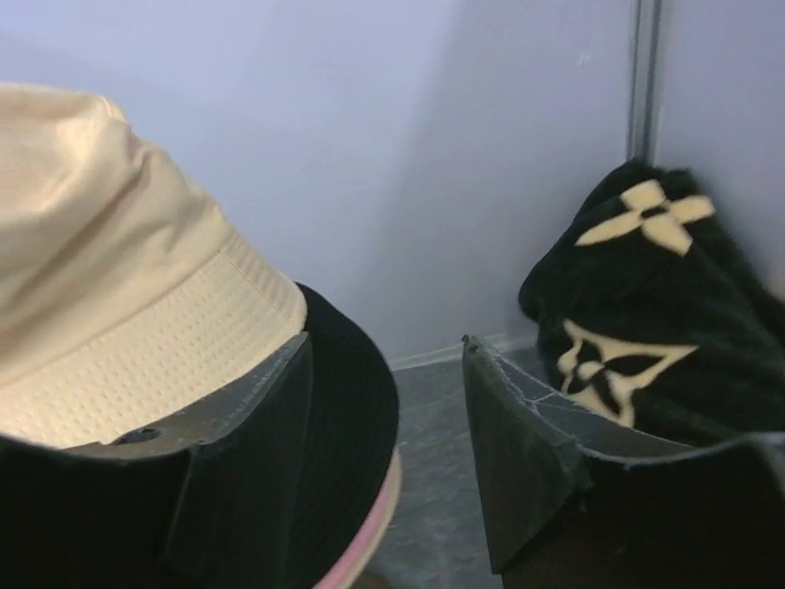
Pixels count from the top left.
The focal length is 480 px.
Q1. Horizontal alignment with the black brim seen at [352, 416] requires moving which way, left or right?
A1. left

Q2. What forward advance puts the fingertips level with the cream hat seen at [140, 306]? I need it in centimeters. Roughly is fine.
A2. about 4 cm

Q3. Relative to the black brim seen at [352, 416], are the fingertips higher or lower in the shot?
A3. higher

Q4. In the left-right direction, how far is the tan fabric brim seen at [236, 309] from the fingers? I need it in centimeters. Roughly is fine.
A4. 7 cm left

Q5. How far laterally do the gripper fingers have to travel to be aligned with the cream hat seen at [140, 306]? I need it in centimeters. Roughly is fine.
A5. 11 cm left

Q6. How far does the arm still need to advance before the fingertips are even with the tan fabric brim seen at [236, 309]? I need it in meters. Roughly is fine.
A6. about 0.05 m

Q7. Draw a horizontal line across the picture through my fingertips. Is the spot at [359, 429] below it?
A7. yes

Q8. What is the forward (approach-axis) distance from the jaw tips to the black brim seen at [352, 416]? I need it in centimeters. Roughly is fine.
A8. about 3 cm

